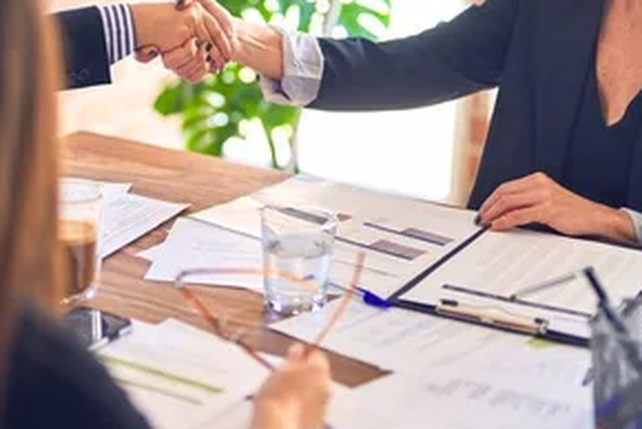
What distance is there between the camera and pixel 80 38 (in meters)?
2.32

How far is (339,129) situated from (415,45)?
1.26 meters

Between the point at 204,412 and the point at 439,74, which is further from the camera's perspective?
the point at 439,74

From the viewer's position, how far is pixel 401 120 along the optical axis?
12.2ft

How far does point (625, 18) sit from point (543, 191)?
1.41ft

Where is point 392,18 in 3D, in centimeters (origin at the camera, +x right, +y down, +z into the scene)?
(14, -39, 338)

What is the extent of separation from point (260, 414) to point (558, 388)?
13.0 inches

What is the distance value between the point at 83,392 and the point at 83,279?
0.60 metres

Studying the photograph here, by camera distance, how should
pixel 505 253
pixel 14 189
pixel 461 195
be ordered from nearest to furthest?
1. pixel 14 189
2. pixel 505 253
3. pixel 461 195

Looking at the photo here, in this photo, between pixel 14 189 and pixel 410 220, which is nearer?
pixel 14 189

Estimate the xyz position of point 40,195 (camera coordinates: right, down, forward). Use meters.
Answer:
(-0.19, -0.01, 1.15)

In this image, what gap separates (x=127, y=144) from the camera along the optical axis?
2.33 metres

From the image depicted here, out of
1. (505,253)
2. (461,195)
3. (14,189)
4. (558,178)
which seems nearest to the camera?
(14,189)

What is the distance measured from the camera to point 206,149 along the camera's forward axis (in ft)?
11.3

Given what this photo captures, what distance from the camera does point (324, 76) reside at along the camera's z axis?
2.46 metres

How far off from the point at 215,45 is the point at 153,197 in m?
0.45

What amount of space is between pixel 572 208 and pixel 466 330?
39cm

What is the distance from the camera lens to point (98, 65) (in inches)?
91.9

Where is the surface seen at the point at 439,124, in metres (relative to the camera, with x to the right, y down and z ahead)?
(0.26, -0.20, 3.69)

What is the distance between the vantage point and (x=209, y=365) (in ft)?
5.22

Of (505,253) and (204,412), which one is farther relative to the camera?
(505,253)

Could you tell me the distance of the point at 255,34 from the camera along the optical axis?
247 centimetres

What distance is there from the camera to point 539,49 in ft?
7.83
